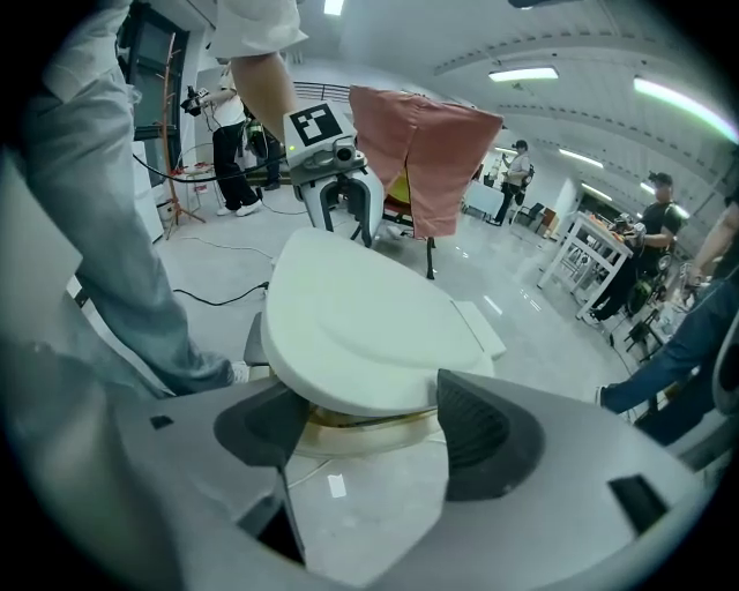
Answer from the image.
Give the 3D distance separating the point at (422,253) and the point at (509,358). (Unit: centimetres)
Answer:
roughly 90.4 cm
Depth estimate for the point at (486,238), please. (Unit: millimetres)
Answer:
roughly 2097 mm
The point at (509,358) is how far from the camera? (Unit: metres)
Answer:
roughly 0.673 m
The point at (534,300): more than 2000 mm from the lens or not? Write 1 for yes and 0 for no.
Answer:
0
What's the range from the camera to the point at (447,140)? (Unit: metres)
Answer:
roughly 0.509 m
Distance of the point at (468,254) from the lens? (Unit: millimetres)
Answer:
roughly 1481 mm
